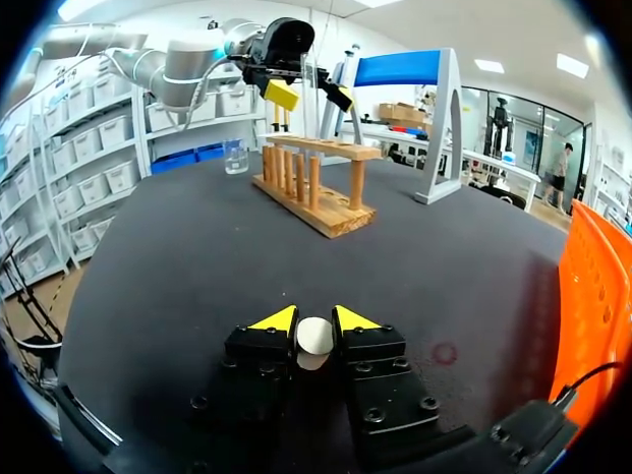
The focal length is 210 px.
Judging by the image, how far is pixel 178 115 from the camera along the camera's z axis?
127.8cm

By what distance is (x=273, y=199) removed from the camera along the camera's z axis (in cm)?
31.2

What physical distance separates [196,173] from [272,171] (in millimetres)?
326

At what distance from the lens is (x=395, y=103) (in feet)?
10.377

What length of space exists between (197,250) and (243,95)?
179.9cm

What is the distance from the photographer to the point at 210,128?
189.4 centimetres

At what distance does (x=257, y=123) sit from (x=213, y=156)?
79.7 centimetres

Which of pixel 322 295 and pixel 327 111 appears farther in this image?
pixel 327 111

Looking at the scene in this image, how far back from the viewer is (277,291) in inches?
6.10

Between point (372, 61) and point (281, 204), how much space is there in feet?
1.184

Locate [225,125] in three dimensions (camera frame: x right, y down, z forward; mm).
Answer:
(-993, -1210, 1970)

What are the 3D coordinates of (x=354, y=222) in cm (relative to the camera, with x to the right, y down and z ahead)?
(4.2, -1.6, 22.8)

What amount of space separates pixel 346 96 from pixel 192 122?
1.686 m

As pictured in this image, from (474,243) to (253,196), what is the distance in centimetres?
31.6

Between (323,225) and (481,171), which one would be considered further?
(481,171)

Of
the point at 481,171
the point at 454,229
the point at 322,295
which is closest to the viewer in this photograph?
the point at 322,295

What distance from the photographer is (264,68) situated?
20.6 cm

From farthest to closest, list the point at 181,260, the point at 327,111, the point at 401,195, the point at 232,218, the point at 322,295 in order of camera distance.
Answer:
1. the point at 327,111
2. the point at 401,195
3. the point at 232,218
4. the point at 181,260
5. the point at 322,295

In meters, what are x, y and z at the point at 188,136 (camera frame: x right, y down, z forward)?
(-1.350, -1.049, 1.801)

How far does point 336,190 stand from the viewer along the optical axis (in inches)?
13.66

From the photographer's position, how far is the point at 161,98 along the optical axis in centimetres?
27.7

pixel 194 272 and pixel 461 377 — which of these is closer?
pixel 461 377

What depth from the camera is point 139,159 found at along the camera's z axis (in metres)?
1.241
